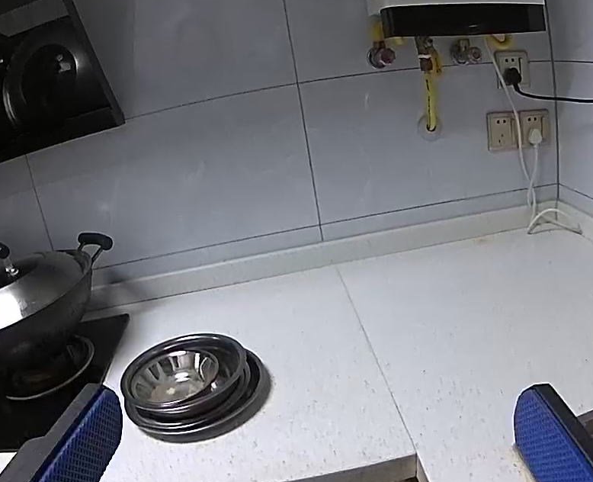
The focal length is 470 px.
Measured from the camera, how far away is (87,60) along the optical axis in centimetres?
67.6

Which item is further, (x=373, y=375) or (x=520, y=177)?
(x=520, y=177)

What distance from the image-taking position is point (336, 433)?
493 mm

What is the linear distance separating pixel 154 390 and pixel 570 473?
60.3 centimetres

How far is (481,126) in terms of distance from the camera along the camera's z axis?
87.8cm

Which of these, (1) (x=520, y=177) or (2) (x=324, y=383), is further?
(1) (x=520, y=177)

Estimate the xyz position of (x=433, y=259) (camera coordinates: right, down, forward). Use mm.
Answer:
(263, 35, 874)

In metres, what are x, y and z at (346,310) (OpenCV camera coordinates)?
(0.081, 0.114, 0.755)

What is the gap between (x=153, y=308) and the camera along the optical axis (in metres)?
0.883

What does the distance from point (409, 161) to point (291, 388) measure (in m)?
0.515

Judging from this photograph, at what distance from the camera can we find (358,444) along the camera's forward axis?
47.2 cm

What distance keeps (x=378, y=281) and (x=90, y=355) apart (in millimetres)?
525

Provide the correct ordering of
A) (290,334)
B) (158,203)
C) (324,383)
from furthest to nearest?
(158,203)
(290,334)
(324,383)

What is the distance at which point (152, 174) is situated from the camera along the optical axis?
0.849m

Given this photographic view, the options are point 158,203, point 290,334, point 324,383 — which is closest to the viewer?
point 324,383

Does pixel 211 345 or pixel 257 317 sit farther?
pixel 257 317

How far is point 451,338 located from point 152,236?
1.916ft

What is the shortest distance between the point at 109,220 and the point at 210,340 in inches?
14.76

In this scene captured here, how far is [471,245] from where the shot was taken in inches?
35.47

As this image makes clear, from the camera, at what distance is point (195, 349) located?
25.51 inches

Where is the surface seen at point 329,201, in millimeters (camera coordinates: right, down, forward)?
(64, -76, 901)

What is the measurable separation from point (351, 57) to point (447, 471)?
69.9 cm

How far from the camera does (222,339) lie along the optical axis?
25.35 inches
